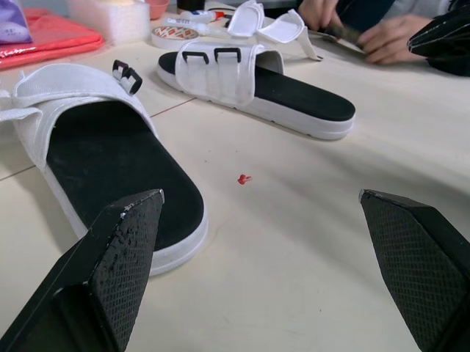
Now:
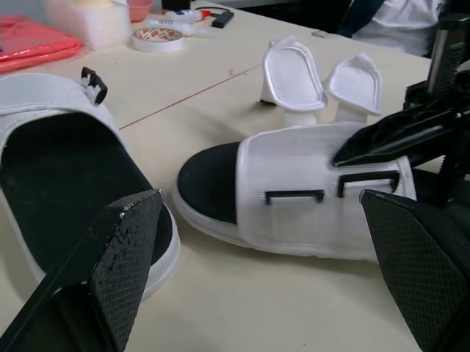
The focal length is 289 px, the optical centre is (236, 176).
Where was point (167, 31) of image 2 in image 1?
[184, 30]
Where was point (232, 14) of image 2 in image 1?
hidden
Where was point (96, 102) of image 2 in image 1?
[131, 92]
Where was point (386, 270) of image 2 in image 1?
on the gripper
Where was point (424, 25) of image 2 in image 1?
hidden
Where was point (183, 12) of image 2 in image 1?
[198, 12]
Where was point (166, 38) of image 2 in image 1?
[182, 36]
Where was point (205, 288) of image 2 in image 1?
[231, 260]
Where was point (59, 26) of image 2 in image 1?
[81, 20]
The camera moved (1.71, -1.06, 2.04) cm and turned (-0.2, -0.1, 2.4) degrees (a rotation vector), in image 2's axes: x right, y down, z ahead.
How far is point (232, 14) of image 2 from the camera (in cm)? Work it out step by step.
Same point in image 1: hidden, so can't triangulate
Estimated depth: about 69.3 cm
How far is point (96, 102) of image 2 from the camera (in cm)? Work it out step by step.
Same point in image 1: (131, 92)
Lens distortion: small
Corrected for the turn = (131, 92) rotated by (0.2, 0.1, -2.4) degrees = (128, 95)
Parallax in x = 128 - 96 = 32 px
Pixels from centre = 128 - 236 = -108 px
Depth = (focal length * move right - pixels from centre * move ahead) / parallax = (289 * 1.71 - (-108) * 2.04) / 32 = (494.19 - (-220.32)) / 32 = 714.51 / 32 = 22.3 cm
